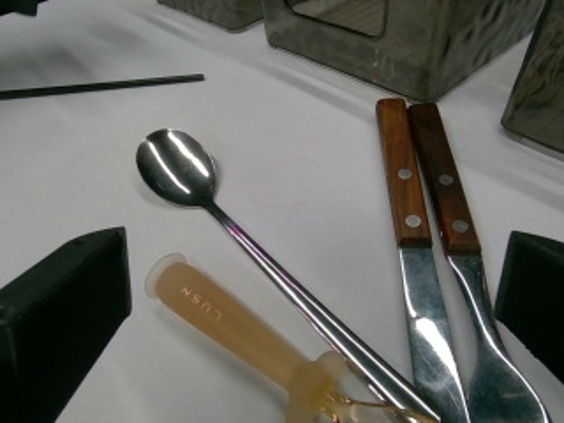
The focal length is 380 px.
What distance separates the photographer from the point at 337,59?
0.819ft

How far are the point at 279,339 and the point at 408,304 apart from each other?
0.158 feet

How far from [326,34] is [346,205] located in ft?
0.421

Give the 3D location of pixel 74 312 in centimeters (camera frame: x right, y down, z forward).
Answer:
(-3.5, 1.7, 6.4)

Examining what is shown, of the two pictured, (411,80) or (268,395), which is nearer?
(268,395)

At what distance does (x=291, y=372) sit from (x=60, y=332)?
0.254 ft

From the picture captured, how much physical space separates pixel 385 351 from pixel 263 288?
51 millimetres

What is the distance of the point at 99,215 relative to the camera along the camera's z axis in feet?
0.643

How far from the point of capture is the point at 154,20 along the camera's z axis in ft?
1.218

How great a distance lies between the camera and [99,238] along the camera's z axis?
0.250ft

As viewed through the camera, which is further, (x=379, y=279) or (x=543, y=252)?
(x=379, y=279)

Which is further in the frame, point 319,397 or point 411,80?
point 411,80

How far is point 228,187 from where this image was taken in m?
0.197

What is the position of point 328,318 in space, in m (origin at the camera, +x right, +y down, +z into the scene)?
(0.017, 0.040, 0.143)

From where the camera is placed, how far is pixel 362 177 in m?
0.190

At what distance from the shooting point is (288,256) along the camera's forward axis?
0.164m

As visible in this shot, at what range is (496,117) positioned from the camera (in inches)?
8.14

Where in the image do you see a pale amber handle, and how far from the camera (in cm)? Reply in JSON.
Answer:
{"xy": [235, 332], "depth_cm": 12.9}

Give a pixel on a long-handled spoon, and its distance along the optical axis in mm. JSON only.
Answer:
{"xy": [191, 180], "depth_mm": 192}
